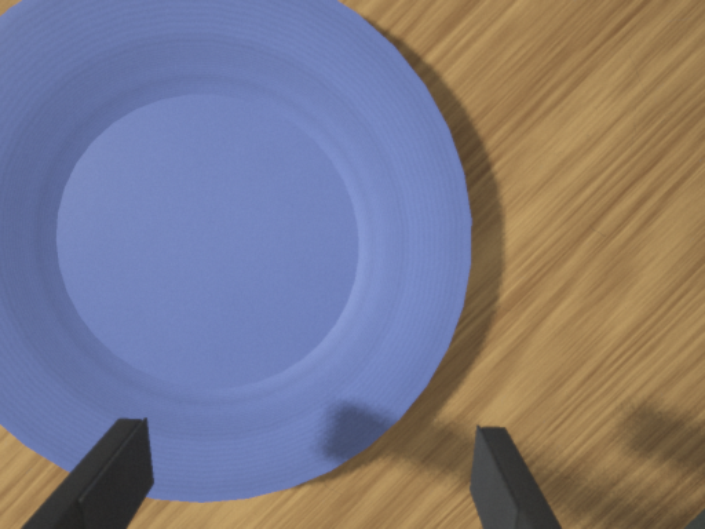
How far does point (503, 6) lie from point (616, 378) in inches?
6.91

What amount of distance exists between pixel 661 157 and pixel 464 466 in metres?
0.168

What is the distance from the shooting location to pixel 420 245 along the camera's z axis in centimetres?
17.4

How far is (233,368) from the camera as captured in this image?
0.594 feet

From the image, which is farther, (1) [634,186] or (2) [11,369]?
(1) [634,186]

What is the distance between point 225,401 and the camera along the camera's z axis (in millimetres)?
180

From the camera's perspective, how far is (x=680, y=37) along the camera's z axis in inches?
7.27

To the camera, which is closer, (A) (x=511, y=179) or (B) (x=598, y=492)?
(A) (x=511, y=179)

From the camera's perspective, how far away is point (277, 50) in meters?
0.160

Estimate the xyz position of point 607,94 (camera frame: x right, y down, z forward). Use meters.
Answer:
(0.111, -0.074, 0.185)

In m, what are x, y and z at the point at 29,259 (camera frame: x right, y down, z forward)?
(-0.126, -0.002, 0.165)

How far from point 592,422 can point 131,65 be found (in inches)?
9.97

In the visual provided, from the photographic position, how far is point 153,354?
0.581ft

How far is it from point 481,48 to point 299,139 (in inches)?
3.36

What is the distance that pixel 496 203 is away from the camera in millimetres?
186

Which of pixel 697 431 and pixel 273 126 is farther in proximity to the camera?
pixel 697 431

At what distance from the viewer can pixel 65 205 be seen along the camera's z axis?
16.7cm
